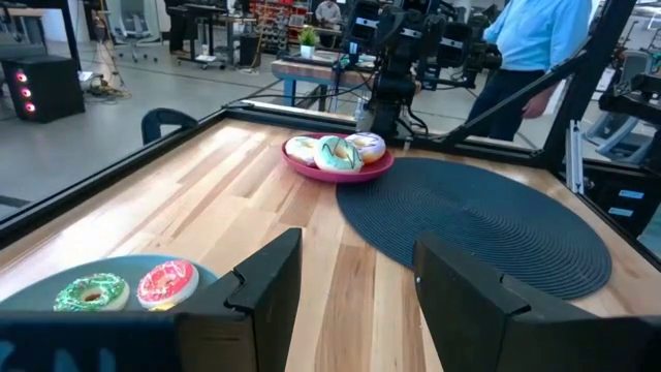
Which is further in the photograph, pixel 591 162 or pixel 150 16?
pixel 150 16

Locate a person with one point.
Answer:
[527, 52]

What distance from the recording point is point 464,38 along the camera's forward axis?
1.699 ft

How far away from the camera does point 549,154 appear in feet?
2.325

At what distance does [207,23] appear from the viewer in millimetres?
4792

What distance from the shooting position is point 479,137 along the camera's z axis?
2.600 feet

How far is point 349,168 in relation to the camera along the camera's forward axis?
52.6 centimetres

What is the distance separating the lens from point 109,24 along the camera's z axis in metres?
3.944

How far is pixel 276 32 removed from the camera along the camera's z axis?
4.744m

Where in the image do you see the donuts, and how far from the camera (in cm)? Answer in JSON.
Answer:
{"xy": [338, 152], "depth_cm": 54.4}

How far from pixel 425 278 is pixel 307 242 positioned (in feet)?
0.990

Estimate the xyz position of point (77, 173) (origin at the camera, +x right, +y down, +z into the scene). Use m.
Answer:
(-1.682, -0.106, 2.183)

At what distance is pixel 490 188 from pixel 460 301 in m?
0.563

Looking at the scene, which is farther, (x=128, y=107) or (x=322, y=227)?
(x=128, y=107)

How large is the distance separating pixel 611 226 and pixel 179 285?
0.613 m

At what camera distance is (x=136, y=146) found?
104.57 inches

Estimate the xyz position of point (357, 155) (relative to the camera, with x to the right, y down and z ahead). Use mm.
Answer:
(41, -55, 551)

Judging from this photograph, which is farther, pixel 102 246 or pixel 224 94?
pixel 224 94

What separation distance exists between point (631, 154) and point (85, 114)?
4.644 meters
